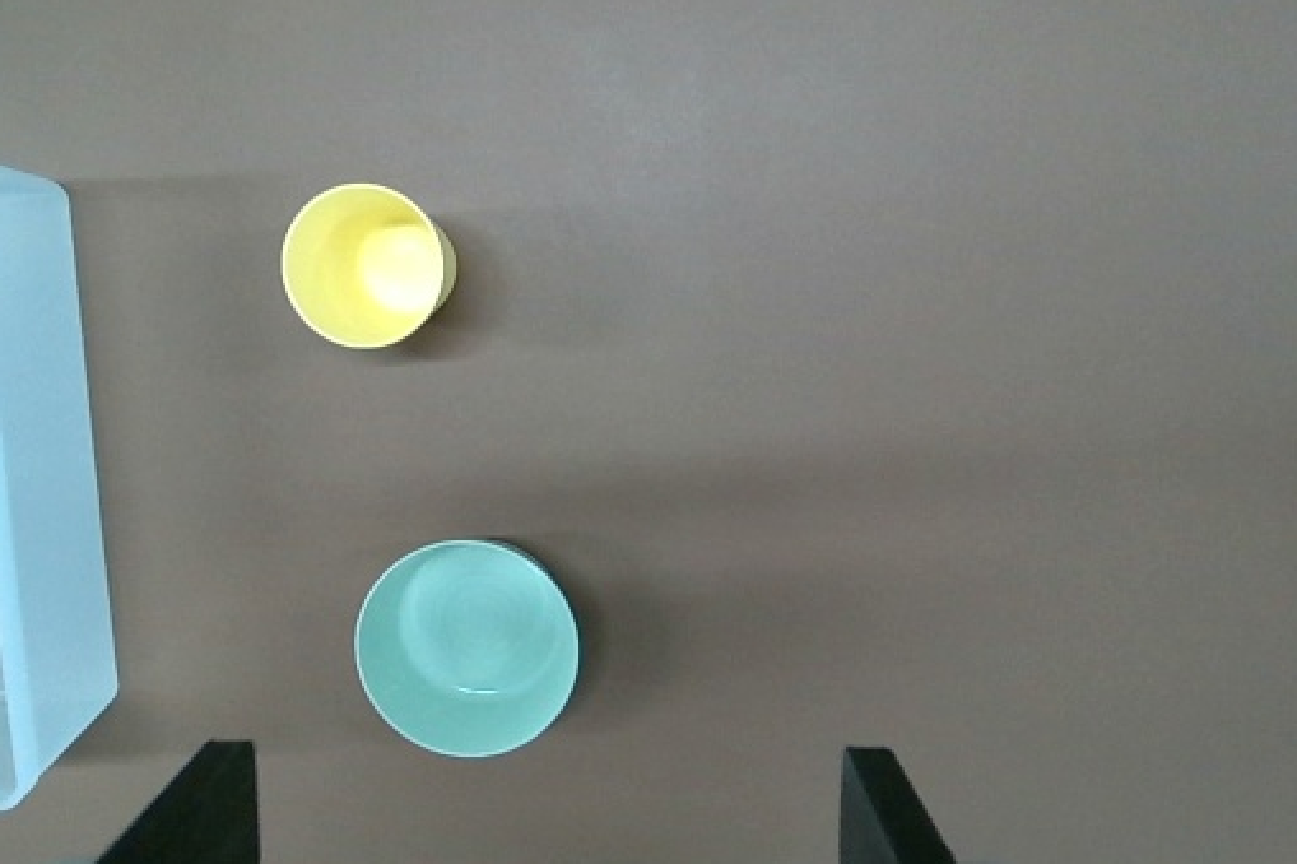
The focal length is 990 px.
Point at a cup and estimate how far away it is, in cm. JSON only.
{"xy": [363, 263], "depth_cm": 53.1}
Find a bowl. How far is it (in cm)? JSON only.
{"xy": [459, 648], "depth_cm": 57.5}
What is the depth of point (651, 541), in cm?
56.3
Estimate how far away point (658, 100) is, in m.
0.53
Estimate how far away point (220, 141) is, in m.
0.54
